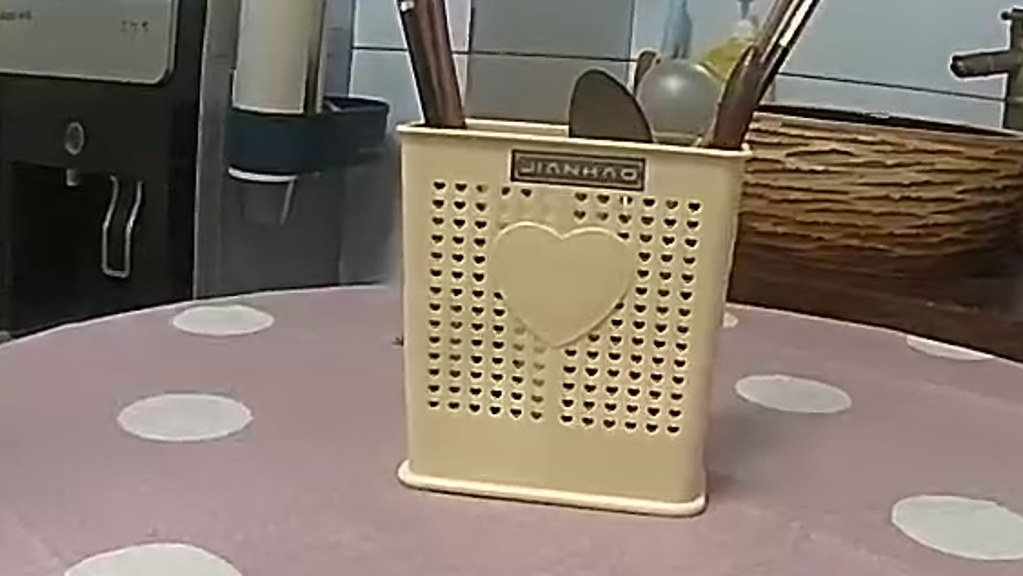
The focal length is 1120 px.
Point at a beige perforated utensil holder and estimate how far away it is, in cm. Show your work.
Position in the image: (562, 269)
Edge pixels: (406, 298), (717, 335)
Apparent size = sqrt((717 - 406)^2 + (335 - 298)^2) = 313 px
Physical size ≈ 13.0 cm
Depth = focal length * physical size / apparent size = 1120 * 13.0 / 313 = 46.5 cm
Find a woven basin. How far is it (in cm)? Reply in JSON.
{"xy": [844, 186], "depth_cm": 101.0}
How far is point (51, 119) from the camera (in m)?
1.09
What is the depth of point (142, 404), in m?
0.56
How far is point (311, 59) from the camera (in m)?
1.05
